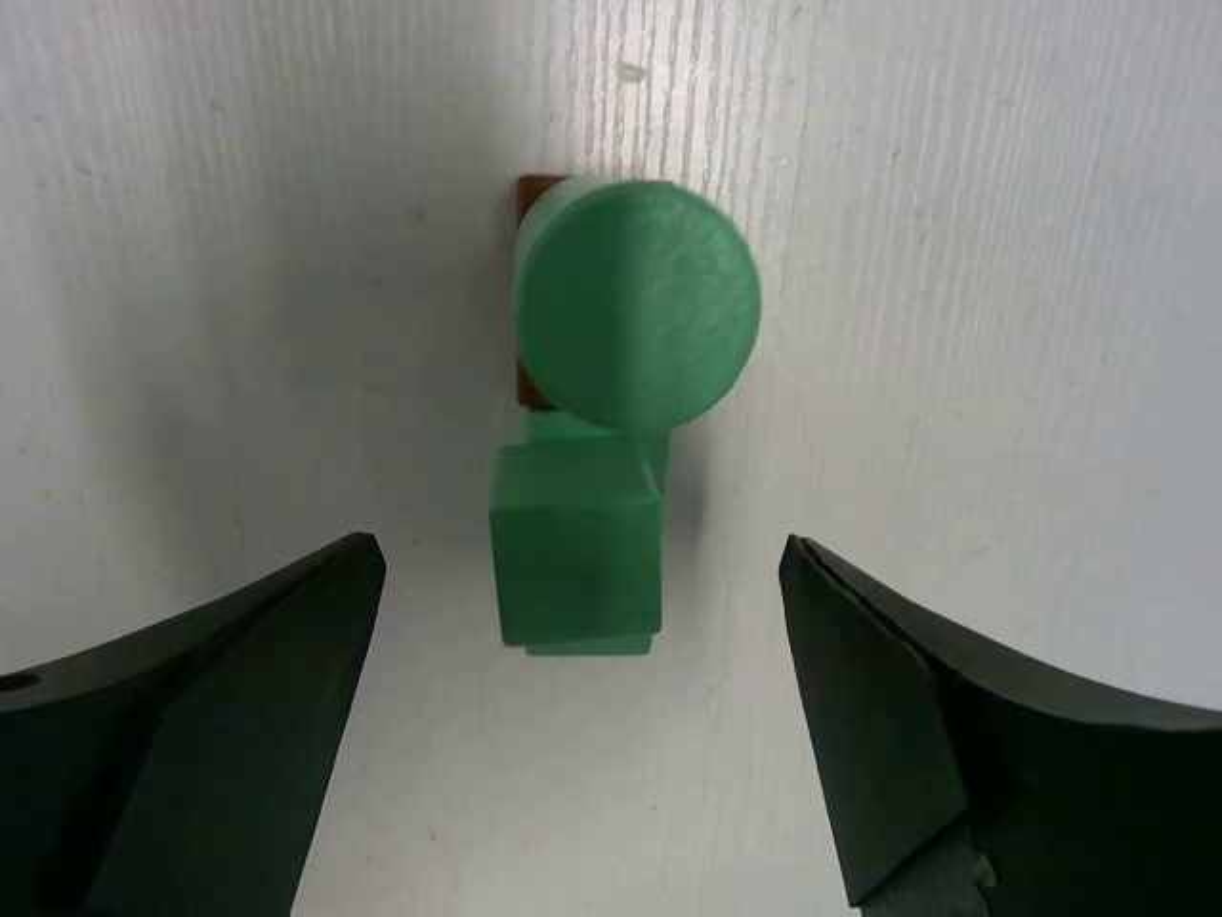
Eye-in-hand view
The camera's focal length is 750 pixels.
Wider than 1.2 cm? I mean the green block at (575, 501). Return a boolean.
true
